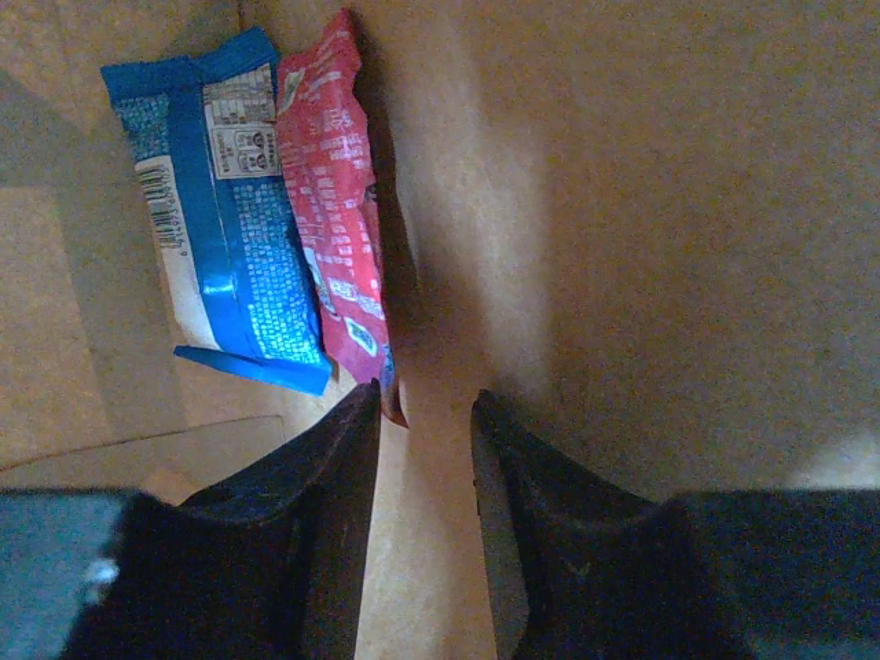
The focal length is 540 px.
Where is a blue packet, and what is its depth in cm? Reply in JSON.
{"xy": [197, 116], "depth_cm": 16.5}
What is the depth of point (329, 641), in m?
0.082
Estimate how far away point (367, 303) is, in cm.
14.8
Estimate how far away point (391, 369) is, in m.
0.151
